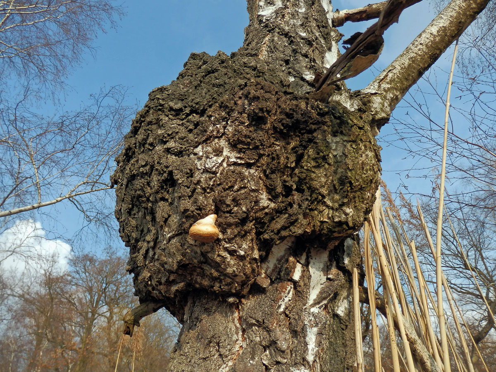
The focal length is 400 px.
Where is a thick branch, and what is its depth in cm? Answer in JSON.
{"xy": [139, 315], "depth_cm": 98.5}
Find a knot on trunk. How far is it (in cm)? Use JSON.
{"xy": [235, 178], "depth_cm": 81.1}
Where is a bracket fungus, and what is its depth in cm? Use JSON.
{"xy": [205, 230], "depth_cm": 73.4}
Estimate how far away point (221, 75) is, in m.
0.96
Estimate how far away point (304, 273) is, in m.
0.86
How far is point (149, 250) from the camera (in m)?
0.89
